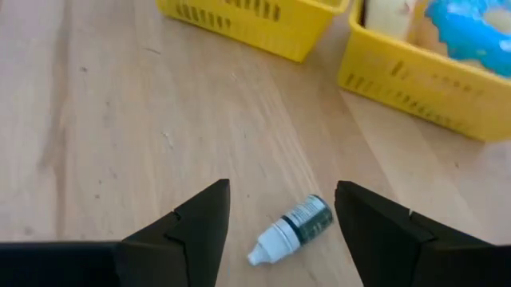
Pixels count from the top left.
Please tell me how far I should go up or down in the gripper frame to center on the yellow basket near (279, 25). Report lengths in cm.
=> For the arm to point straight at the yellow basket near (279, 25), its up/down shift in the gripper's frame is 7.0 cm up.
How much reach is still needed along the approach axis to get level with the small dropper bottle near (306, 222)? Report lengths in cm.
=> That'd be 1.1 cm.
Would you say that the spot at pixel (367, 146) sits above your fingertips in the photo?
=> Yes.
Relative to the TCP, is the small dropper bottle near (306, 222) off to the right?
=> yes
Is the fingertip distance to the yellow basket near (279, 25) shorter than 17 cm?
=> yes
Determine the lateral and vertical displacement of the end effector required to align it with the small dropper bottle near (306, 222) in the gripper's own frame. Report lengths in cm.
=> It's 1.4 cm to the right and 2.5 cm down in the gripper's frame.
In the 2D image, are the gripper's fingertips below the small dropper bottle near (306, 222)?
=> No.
